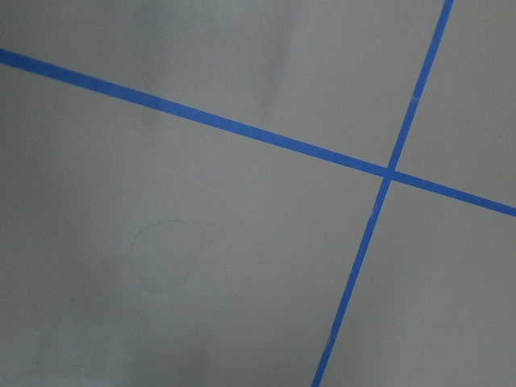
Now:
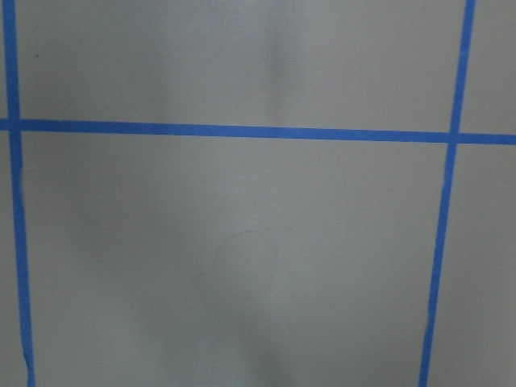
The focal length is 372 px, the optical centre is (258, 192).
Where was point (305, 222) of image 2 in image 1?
[237, 224]
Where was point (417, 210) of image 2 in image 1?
[343, 234]
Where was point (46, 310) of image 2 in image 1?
out of view
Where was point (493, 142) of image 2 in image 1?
[420, 186]
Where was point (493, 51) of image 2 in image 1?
[439, 104]
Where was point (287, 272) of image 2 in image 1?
[207, 272]
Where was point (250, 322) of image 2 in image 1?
[155, 317]
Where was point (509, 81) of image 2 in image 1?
[445, 135]
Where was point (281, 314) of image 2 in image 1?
[190, 313]
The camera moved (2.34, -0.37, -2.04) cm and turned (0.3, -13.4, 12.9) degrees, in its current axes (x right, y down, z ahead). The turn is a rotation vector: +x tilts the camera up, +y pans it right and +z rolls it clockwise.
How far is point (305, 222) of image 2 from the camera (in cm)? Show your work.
Same point in image 1: (237, 224)
Lens distortion: small
Corrected for the turn = (237, 224) rotated by (-0.3, 13.4, -12.9) degrees = (332, 221)
Disparity in x = 332 − 305 = 27 px
Pixels from centre = 332 − 258 = 74 px
Depth = (focal length × move right − pixels from centre × move ahead) ÷ disparity = (372 × 2.34 − 74 × (-2.04)) ÷ 27 = (870.48 − (-150.96)) ÷ 27 = 1021.44 ÷ 27 = 37.8 cm
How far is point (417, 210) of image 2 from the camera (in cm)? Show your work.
Same point in image 1: (343, 234)
Lens distortion: small
Corrected for the turn = (343, 234) rotated by (-0.3, 13.4, -12.9) degrees = (449, 208)
Disparity in x = 449 − 417 = 32 px
Pixels from centre = 449 − 258 = 191 px
Depth = (focal length × move right − pixels from centre × move ahead) ÷ disparity = (372 × 2.34 − 191 × (-2.04)) ÷ 32 = (870.48 − (-389.64)) ÷ 32 = 1260.12 ÷ 32 = 39.4 cm
